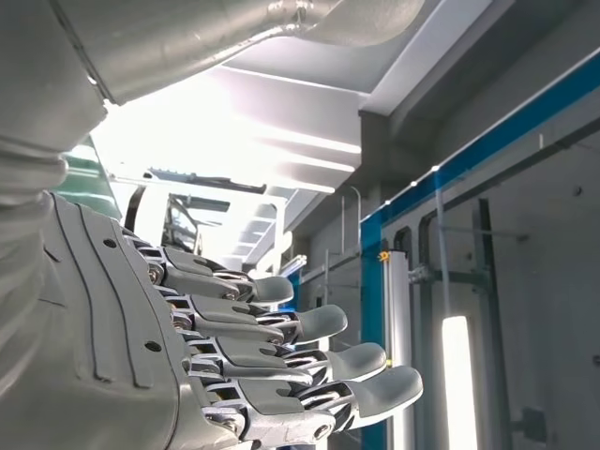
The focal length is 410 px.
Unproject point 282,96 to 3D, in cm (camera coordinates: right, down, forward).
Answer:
(-6.9, -53.4, 168.6)

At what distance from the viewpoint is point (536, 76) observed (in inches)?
54.74

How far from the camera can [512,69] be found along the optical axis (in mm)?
1496

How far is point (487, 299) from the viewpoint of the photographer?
1.504 metres

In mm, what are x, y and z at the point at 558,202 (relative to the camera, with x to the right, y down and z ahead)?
(881, -75, 1315)

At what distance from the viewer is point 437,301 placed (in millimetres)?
1627

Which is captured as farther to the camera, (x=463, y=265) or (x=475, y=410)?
(x=463, y=265)

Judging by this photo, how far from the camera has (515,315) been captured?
4.665 ft

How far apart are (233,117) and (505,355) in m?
1.366

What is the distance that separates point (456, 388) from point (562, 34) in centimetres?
123.2

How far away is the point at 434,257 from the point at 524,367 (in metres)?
0.530

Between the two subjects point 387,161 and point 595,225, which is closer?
point 595,225

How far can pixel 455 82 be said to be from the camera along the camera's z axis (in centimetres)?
160.1

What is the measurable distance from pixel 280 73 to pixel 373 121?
0.469 m

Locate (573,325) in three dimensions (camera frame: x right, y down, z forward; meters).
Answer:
(0.875, 0.323, 1.225)

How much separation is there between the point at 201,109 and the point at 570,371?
5.157 feet

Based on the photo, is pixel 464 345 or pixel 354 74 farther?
pixel 354 74

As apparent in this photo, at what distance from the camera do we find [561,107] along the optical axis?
104.5 centimetres

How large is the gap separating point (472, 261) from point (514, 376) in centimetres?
44.9

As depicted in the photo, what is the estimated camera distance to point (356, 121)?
1.759 m

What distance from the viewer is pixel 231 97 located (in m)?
1.615
